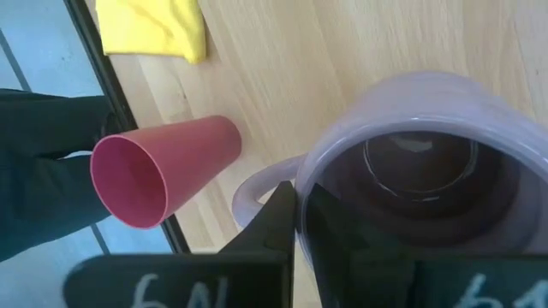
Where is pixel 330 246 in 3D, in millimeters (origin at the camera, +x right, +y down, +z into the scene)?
(15, 25, 74)

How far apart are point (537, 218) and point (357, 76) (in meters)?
0.16

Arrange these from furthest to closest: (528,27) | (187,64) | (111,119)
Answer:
(111,119)
(187,64)
(528,27)

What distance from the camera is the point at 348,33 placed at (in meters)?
0.23

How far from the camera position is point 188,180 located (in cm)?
20.9

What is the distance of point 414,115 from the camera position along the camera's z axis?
8.0 cm

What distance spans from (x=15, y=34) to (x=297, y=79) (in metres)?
1.84

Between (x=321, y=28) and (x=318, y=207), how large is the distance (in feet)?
0.65

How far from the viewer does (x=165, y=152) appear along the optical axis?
19.5 centimetres

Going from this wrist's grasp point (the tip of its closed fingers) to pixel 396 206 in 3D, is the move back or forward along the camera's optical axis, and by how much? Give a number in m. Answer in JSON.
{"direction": "forward", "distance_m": 0.041}

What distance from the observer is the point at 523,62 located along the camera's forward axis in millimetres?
194

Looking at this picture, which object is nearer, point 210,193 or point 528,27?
point 528,27

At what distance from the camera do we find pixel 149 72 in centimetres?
31.9

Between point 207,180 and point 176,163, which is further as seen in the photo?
point 207,180

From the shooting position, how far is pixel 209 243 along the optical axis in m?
0.36

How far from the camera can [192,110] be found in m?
0.31

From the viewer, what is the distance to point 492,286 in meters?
0.04

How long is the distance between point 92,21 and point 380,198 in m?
0.37

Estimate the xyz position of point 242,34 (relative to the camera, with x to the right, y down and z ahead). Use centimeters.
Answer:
(-2.8, -11.4, 26.4)

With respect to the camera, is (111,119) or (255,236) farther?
(111,119)

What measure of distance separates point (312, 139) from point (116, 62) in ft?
0.84

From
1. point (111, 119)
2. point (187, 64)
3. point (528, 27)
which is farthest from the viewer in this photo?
point (111, 119)

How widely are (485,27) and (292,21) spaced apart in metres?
0.14

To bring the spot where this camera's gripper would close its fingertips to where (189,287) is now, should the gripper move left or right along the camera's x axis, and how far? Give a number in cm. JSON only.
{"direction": "left", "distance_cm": 2.1}

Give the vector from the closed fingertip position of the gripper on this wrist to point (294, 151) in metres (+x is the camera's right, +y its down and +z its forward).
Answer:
(0.012, -0.021, 0.168)

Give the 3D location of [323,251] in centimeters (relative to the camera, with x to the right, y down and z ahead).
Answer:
(1.5, 2.8, 8.1)

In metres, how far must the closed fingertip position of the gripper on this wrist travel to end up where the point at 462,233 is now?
0.08
